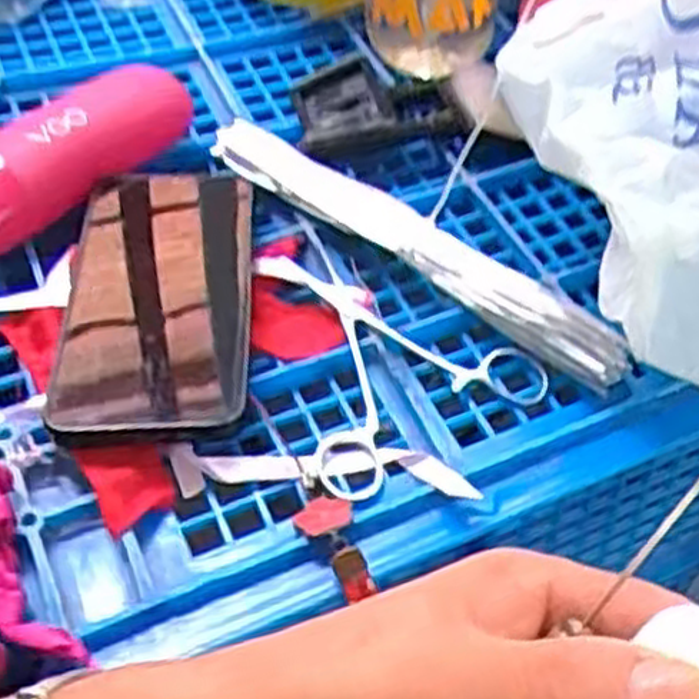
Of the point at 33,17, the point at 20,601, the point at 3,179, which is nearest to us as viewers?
the point at 20,601

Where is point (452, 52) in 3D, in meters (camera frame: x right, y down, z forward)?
(0.064, -0.183, 0.618)

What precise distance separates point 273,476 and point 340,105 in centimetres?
24.0

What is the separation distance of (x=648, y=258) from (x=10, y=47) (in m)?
0.421

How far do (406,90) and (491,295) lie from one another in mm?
177

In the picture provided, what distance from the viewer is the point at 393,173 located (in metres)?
0.583

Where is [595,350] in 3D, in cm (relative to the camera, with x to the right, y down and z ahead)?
(10.6, 0.1, 42.3)

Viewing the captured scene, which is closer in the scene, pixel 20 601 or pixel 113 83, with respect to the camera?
pixel 20 601

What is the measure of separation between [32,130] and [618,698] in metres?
0.415

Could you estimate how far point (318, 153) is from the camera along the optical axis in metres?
0.564

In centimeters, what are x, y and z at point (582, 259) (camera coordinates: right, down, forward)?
(12.0, -4.7, 50.5)

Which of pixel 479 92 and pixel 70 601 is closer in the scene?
pixel 70 601

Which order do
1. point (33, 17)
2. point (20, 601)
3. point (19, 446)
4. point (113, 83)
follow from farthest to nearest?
point (33, 17) > point (113, 83) > point (19, 446) > point (20, 601)

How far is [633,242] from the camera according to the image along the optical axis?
39.1 centimetres

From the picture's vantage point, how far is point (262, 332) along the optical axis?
475 mm

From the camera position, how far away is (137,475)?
41.8 cm

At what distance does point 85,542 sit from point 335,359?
0.130m

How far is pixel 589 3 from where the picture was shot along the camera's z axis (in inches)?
19.25

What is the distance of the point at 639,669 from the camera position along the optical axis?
0.638 feet

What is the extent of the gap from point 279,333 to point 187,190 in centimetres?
9.8

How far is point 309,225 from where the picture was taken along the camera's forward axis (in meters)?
0.510

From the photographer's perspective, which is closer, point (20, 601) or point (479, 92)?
point (20, 601)

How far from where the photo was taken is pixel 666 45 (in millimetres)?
440
